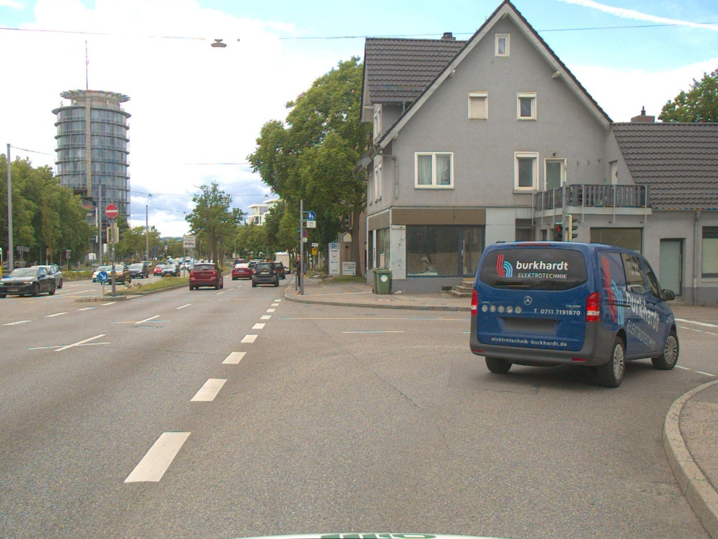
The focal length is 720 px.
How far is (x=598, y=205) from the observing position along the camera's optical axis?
27.1 meters

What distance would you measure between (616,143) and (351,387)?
25.5 metres

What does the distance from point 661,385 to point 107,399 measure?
744 centimetres

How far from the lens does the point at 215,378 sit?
9.46 m

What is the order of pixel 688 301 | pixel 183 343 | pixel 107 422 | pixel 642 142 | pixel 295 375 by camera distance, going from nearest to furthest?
1. pixel 107 422
2. pixel 295 375
3. pixel 183 343
4. pixel 688 301
5. pixel 642 142

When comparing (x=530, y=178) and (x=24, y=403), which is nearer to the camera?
(x=24, y=403)

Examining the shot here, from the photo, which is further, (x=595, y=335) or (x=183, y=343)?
(x=183, y=343)

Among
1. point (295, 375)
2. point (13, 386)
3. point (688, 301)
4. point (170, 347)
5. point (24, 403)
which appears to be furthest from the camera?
point (688, 301)

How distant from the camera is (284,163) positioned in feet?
157

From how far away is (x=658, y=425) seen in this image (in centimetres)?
733

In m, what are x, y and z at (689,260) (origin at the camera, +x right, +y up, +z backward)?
(12.65, 0.32, -28.13)

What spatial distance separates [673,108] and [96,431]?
41049mm

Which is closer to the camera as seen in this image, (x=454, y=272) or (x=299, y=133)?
(x=454, y=272)

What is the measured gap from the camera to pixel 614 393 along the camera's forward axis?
9.28m

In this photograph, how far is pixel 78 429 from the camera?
6.58 m

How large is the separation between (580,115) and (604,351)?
24.7m

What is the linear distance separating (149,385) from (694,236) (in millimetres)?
24698

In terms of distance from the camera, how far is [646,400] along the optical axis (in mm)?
8847

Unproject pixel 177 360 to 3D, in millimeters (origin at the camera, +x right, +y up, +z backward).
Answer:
(-2850, -1356, -11312)

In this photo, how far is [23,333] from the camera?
15.8 m

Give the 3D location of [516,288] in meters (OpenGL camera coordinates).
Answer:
(2.08, -0.24, -9.60)

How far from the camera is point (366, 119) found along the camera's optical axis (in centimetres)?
3893

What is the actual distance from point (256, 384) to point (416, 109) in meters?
23.2
